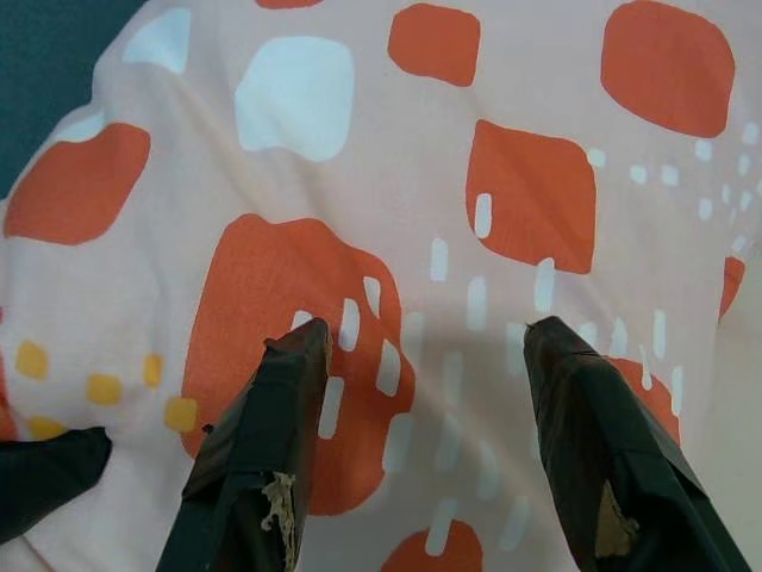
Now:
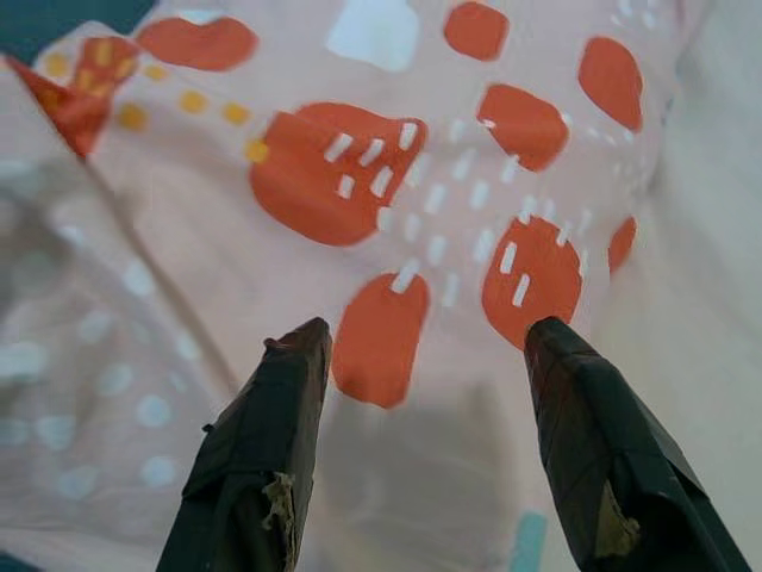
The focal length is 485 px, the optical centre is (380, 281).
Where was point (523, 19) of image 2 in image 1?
out of view
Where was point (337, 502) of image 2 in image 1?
hidden
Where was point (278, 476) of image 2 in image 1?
on the gripper
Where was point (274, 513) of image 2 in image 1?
on the gripper
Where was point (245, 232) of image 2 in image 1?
hidden
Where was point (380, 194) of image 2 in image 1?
hidden
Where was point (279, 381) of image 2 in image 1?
on the gripper
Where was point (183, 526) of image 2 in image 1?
on the gripper
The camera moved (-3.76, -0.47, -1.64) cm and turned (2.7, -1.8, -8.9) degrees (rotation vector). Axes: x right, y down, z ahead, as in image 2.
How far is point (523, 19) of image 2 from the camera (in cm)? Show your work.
Same point in image 1: out of view, so can't triangulate
Estimated depth ~ 27.6 cm
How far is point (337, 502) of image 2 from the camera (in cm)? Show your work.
Same point in image 1: hidden, so can't triangulate
Estimated depth ~ 17.8 cm
